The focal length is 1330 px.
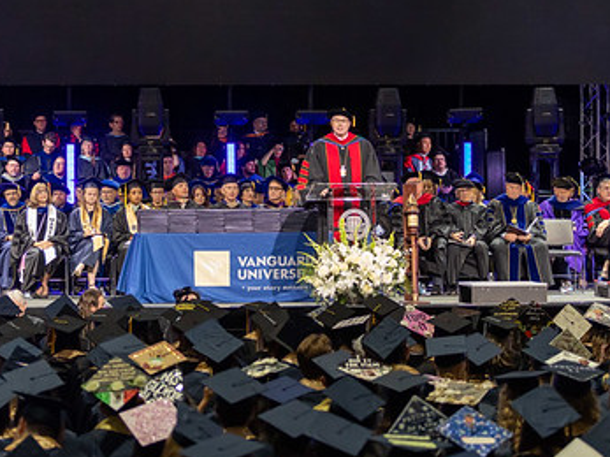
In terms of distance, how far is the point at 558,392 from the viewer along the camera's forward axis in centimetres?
504

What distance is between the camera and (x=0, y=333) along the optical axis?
22.1 ft

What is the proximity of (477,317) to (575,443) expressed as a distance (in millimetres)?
4041

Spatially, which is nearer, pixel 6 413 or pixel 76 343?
pixel 6 413

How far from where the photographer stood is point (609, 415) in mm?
4433

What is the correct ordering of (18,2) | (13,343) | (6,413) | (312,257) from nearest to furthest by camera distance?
(6,413)
(13,343)
(312,257)
(18,2)

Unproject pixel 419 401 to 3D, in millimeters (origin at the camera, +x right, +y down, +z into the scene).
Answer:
(390, 590, 4605)

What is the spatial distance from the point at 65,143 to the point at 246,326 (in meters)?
7.27

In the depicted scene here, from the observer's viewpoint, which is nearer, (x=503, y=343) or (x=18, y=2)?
(x=503, y=343)

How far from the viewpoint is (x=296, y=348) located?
6197 millimetres

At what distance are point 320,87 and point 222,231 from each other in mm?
4967

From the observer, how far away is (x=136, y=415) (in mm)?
4498

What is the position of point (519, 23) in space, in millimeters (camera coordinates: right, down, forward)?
(2141, -2043, 13201)

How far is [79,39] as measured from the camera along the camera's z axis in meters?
13.0

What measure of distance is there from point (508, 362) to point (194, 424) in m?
2.48

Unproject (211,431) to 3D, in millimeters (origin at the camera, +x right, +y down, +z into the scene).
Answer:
(-301, 653, 4344)

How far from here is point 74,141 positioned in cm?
1420

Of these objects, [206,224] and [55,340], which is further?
[206,224]

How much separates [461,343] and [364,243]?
3632mm

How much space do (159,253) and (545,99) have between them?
4.50m

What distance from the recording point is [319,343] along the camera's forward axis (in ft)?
18.9

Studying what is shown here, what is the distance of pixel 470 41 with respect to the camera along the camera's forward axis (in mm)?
13190

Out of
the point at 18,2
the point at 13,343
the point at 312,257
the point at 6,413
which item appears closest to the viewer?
the point at 6,413
